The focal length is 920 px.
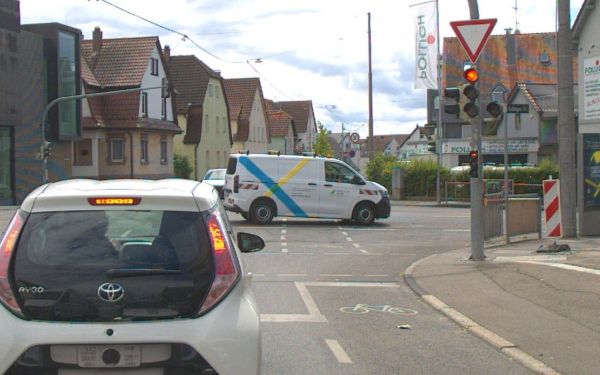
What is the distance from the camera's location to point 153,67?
2555 inches

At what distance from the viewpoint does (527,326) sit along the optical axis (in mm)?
9296

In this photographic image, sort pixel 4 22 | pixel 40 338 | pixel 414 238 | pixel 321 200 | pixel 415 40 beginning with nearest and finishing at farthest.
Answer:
pixel 40 338
pixel 414 238
pixel 321 200
pixel 4 22
pixel 415 40

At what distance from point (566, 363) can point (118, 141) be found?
56.1 meters

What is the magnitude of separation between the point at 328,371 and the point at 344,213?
20180 mm

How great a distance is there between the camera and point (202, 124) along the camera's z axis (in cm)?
7549

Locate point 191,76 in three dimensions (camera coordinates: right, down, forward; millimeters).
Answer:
(-9192, -8949, 77408)

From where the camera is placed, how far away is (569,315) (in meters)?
9.81

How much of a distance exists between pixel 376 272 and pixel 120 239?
8.73 m

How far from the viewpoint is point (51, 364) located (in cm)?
469

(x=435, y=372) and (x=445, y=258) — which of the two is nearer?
(x=435, y=372)

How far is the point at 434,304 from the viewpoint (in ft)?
36.8

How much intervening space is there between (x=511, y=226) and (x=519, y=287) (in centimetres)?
976

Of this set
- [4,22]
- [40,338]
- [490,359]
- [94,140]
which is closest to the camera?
[40,338]

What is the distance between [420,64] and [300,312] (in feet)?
150

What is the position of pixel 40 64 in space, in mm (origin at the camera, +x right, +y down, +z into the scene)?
(-14151, -6378, 49663)

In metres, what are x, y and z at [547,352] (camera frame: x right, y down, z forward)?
(2.12, 1.35, 8.10)

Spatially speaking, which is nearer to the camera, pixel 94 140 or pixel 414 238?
pixel 414 238

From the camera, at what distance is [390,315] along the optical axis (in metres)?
10.3

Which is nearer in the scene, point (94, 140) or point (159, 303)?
point (159, 303)

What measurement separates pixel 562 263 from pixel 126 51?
53.4 metres

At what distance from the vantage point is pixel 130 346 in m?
4.76

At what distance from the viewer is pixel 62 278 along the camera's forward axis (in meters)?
4.76
